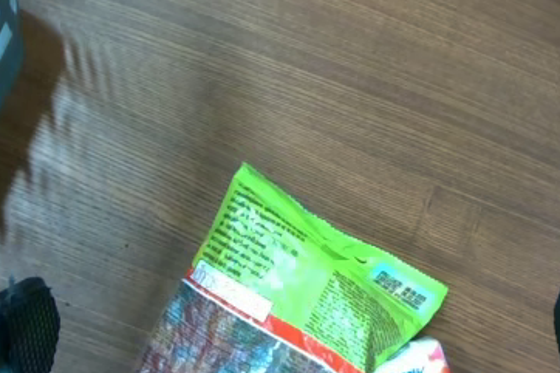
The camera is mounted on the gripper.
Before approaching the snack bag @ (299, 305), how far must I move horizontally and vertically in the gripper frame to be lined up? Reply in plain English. In the gripper's own frame, pointing the fingers straight at the snack bag @ (299, 305) calls for a shift of 0.4 cm left and 13.2 cm down.
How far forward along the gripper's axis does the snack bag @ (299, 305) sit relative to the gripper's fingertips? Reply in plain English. To be level with the snack bag @ (299, 305), the gripper must still advance 13.0 cm.
